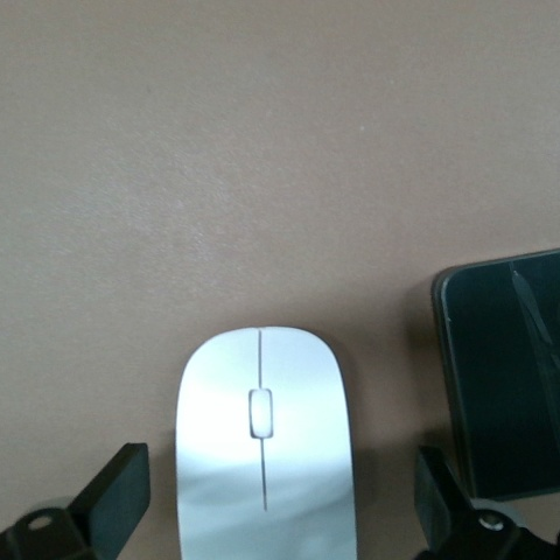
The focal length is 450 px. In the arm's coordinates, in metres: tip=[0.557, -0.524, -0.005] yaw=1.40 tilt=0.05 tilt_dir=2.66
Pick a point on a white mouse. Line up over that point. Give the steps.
White mouse: pixel (264, 448)
Spot straight below the gripper: (283, 456)
Error right in the image ≈ -0.004 m
Error up in the image ≈ 0.012 m
Image right, in the arm's axes = (cos(yaw), sin(yaw)) = (cos(1.40), sin(1.40)) = (0.170, 0.985)
Image up, in the arm's axes = (-sin(yaw), cos(yaw)) = (-0.985, 0.170)
Move = error right × image right + error up × image up = -0.004 × (0.170, 0.985) + 0.012 × (-0.985, 0.170) = (-0.013, -0.002) m
New position = tip + move = (0.557, -0.524) + (-0.013, -0.002) = (0.544, -0.526) m
Length of the move = √((-0.013)² + (-0.002)²) = 0.013 m
Lined up already (within 0.02 m)? 0.013 < 0.02, so yes
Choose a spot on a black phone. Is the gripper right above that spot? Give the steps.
Black phone: pixel (552, 368)
Spot straight below the gripper: (283, 456)
Error right in the image ≈ 0.093 m
Error up in the image ≈ 0.033 m
Image right, in the arm's axes = (cos(yaw), sin(yaw)) = (cos(1.40), sin(1.40)) = (0.170, 0.985)
Image up, in the arm's axes = (-sin(yaw), cos(yaw)) = (-0.985, 0.170)
Move = error right × image right + error up × image up = 0.093 × (0.170, 0.985) + 0.033 × (-0.985, 0.170) = (-0.017, 0.097) m
New position = tip + move = (0.557, -0.524) + (-0.017, 0.097) = (0.540, -0.427) m
Length of the move = √((-0.017)² + 0.097²) = 0.098 m
Lined up (within 0.02 m)? 0.098 ≥ 0.02, so no
